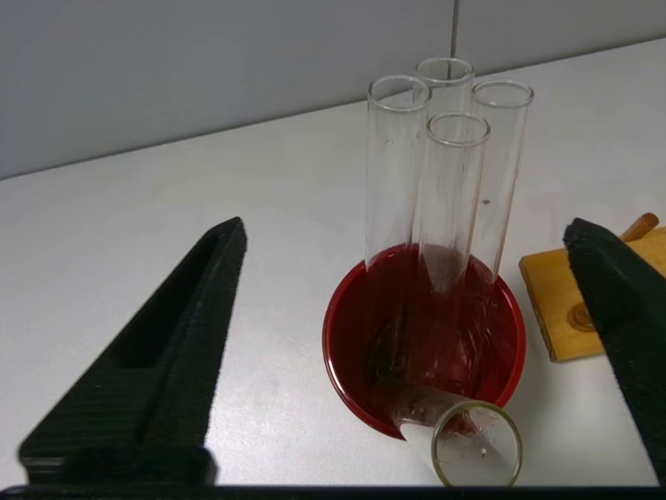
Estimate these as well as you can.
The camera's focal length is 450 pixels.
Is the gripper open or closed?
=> The gripper is open.
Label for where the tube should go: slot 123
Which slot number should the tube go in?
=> Slot 123
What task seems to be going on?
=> Handling glass tubes
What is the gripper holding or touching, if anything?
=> Nothing
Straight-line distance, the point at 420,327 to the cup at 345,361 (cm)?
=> Straight line: 3.7 cm.
